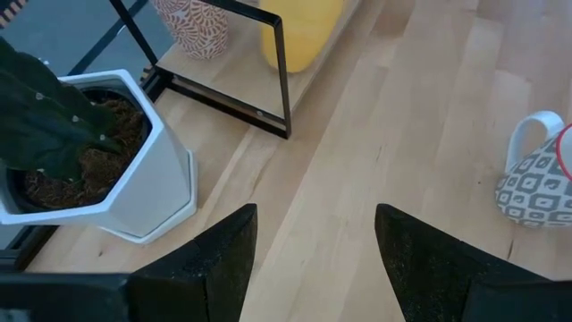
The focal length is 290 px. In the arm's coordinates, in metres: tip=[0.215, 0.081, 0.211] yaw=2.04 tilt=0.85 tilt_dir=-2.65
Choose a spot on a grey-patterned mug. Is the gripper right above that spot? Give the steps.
Grey-patterned mug: pixel (533, 192)
Spot straight below the gripper: (304, 282)
Offset right in the picture: about 0.218 m
Offset up in the picture: about 0.070 m
Picture right, in the arm's axes = (cos(yaw), sin(yaw)) = (cos(2.04), sin(2.04)) = (-0.452, 0.892)
Picture up, in the arm's axes = (-sin(yaw), cos(yaw)) = (-0.892, -0.452)
Move = offset right * picture right + offset up * picture up = 0.218 * (-0.452, 0.892) + 0.070 * (-0.892, -0.452) = (-0.161, 0.163) m
Goal = tip + move = (0.215, 0.081) + (-0.161, 0.163) = (0.054, 0.244) m
Distance to move = sqrt((-0.161)^2 + 0.163^2) = 0.229 m
Lined up (within 0.02 m)? 0.229 >= 0.02, so no
